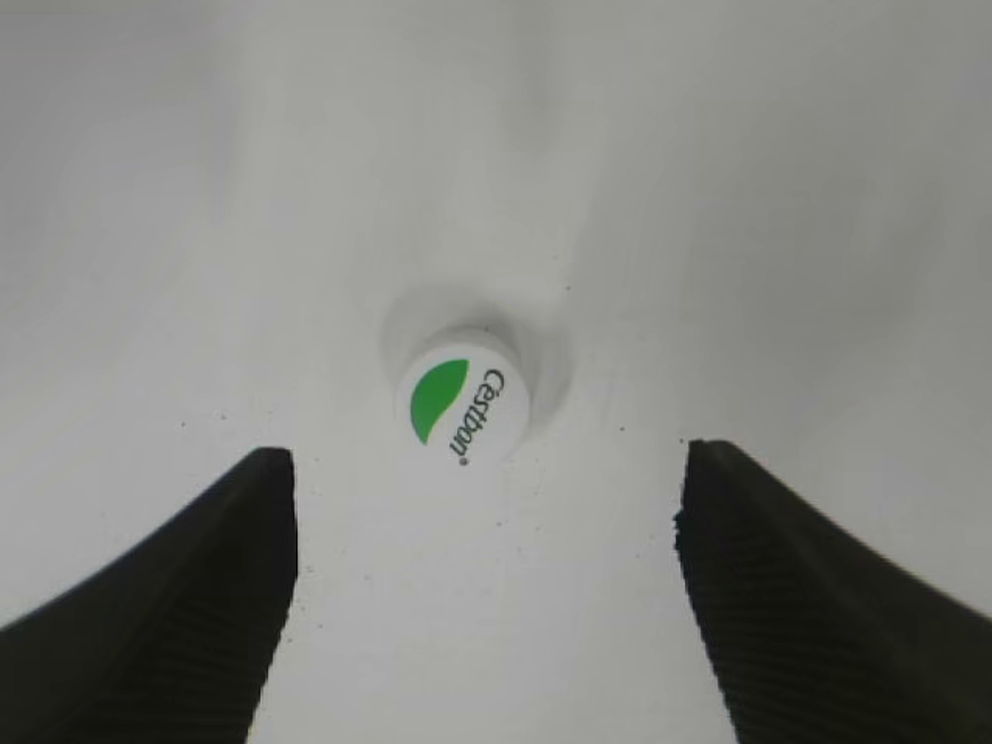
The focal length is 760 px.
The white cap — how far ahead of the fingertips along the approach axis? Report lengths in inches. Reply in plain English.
Something like 1.6in.

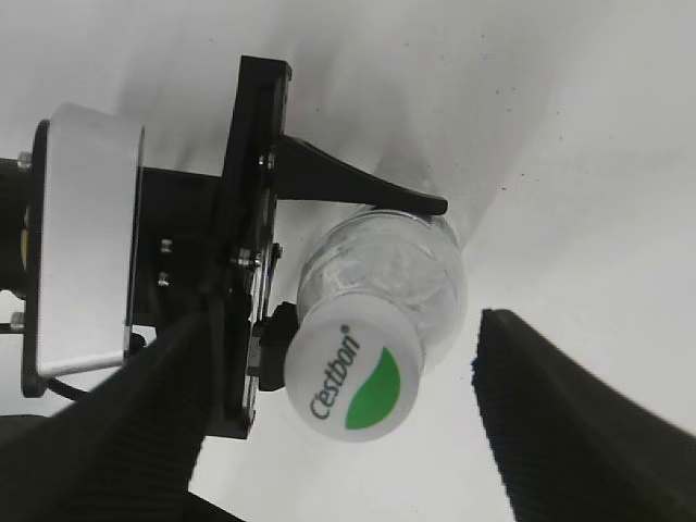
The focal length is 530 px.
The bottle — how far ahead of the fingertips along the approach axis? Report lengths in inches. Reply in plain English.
Something like 0.8in.

